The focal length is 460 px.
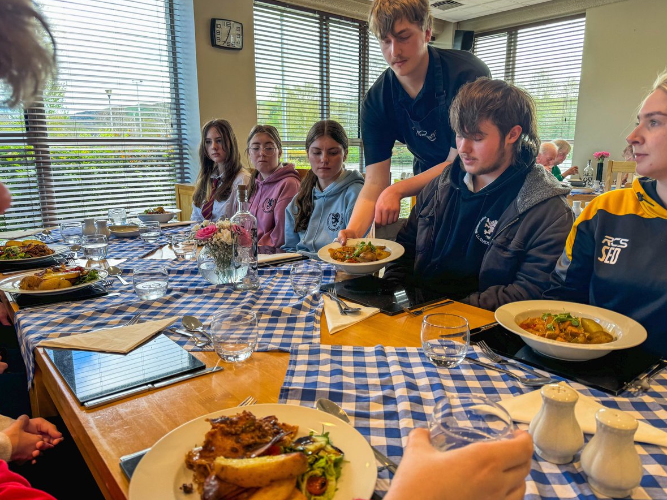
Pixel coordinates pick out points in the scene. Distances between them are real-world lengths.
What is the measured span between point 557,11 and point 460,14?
4.21 feet

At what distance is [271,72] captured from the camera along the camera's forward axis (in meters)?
5.32

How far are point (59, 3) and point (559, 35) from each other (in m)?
5.87

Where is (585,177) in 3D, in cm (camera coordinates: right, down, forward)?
(309, -89, 564)

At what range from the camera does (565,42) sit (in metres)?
6.14

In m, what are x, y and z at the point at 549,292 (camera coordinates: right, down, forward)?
(0.67, 0.13, 1.42)

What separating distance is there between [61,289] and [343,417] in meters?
1.13

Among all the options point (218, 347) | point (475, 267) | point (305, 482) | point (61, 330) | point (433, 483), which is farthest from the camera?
point (475, 267)

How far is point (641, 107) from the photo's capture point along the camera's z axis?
124cm

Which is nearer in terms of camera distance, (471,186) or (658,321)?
(658,321)

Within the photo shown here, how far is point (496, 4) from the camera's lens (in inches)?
241

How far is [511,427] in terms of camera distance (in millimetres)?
543

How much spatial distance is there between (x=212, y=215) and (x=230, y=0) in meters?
2.42

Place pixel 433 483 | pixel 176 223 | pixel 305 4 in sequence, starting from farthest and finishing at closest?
pixel 305 4 > pixel 176 223 > pixel 433 483

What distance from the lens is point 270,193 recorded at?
10.2 feet

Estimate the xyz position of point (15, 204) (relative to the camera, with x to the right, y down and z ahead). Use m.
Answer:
(-2.66, -0.38, 3.86)

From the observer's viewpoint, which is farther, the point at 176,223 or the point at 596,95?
the point at 596,95

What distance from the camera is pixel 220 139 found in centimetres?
335

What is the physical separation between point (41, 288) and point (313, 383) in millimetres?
1070

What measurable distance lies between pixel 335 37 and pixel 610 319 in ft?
18.6

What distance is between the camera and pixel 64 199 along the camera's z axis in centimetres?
414

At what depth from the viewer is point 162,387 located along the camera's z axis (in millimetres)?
895
